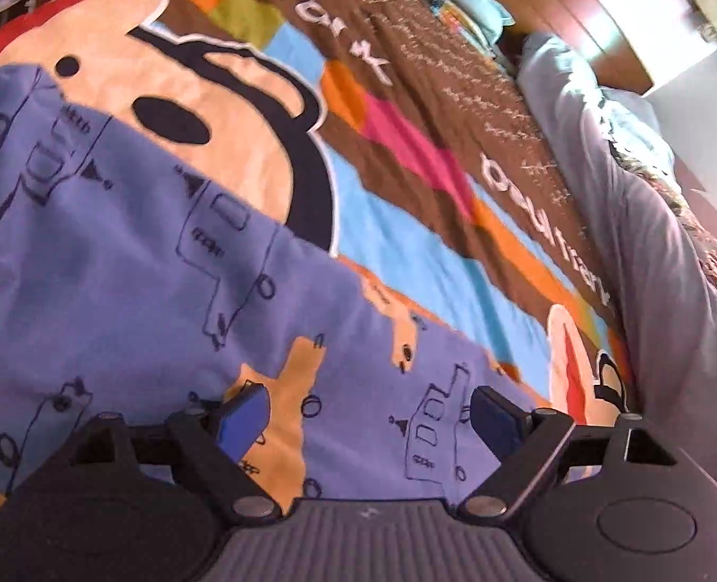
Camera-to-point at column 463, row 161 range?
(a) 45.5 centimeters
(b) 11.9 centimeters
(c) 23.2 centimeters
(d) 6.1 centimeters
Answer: (a)
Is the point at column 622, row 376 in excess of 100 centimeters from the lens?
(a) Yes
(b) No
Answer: (b)
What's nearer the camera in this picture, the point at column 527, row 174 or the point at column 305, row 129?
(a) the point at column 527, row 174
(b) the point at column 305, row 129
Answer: (b)
